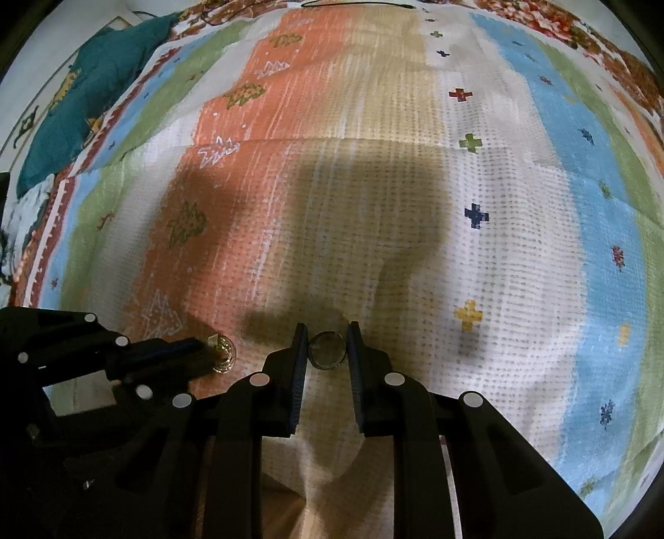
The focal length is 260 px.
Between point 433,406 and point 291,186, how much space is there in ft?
0.460

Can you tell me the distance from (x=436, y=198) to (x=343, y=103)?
10.7cm

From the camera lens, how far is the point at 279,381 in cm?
8.0

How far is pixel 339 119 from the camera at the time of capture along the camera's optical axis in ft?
0.535

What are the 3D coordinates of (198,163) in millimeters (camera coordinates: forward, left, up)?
(177, 109, 89)

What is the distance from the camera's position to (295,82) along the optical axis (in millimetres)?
185

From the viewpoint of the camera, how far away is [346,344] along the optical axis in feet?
0.403

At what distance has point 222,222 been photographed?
0.509ft

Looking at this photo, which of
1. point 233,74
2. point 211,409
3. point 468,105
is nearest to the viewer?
point 211,409

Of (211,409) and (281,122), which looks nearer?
(211,409)

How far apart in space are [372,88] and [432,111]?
5.3 cm

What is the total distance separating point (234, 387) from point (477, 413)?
0.077m

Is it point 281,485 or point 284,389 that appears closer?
point 284,389

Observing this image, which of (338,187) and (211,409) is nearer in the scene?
(211,409)

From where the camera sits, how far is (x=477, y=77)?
6.17 inches

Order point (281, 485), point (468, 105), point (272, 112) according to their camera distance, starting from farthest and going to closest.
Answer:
point (272, 112) > point (468, 105) > point (281, 485)

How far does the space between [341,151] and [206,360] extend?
15.0 cm

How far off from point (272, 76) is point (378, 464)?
0.324 meters

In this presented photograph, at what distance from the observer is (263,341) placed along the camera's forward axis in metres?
0.130

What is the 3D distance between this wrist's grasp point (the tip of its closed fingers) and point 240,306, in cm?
5.6

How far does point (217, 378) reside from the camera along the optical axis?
12.8 cm

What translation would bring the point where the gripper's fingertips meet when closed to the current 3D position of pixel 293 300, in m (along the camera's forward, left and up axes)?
(0.005, 0.021, 0.021)

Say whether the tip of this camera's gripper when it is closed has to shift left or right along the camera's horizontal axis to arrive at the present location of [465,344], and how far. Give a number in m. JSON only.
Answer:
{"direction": "right", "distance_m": 0.066}

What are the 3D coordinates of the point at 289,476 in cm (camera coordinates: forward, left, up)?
(10.6, 2.3, -11.3)

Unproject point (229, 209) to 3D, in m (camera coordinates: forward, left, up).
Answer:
(0.157, 0.068, 0.041)

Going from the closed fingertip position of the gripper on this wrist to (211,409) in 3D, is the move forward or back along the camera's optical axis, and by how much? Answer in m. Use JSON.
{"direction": "back", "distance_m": 0.060}

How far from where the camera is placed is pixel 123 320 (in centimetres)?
14.7
